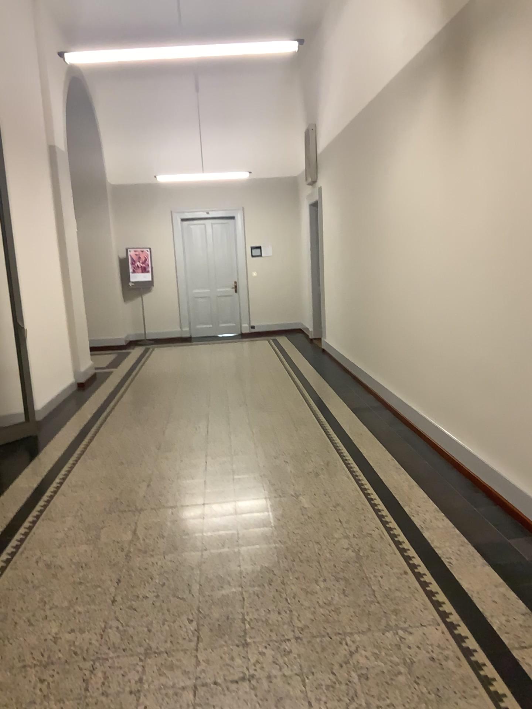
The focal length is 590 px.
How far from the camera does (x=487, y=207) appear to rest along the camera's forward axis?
3.48m

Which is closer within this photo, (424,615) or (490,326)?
(424,615)

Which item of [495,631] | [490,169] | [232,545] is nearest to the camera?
[495,631]

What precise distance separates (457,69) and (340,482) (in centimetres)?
280

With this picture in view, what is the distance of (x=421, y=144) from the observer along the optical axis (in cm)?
451

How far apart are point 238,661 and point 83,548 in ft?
4.35

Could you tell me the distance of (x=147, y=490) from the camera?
13.1 feet

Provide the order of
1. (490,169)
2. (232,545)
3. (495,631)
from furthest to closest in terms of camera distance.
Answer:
(490,169), (232,545), (495,631)

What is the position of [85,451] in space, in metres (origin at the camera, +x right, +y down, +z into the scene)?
(-1.45, 0.85, 4.77)

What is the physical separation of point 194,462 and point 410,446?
169 centimetres

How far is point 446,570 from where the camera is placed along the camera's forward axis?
282 cm

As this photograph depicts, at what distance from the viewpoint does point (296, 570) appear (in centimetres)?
290

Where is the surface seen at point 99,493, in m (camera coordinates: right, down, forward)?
(-1.11, 0.99, 3.98)

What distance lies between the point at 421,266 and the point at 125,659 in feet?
11.5

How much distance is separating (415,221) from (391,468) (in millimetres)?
1978

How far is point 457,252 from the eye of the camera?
3.94m

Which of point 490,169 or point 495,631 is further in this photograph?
point 490,169

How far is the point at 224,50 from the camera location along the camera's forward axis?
388 centimetres

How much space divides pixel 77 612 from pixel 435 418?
117 inches

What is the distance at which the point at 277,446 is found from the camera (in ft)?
15.6

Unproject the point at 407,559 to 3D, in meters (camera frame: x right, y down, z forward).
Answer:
(0.71, 1.07, 2.96)

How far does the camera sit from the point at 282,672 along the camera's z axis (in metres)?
2.21

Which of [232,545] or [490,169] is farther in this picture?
[490,169]
